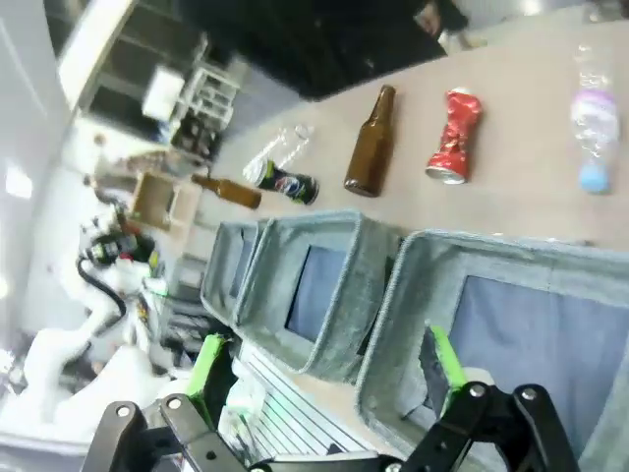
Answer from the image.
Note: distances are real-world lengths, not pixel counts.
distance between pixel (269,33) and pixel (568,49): 2.3 feet
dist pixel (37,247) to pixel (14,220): 3.4 feet
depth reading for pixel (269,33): 2.6 feet
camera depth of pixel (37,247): 13.2 feet
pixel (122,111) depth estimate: 15.4 feet
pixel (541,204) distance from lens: 1.1 feet
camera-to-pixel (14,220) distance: 10.3 feet
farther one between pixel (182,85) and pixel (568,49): pixel (182,85)
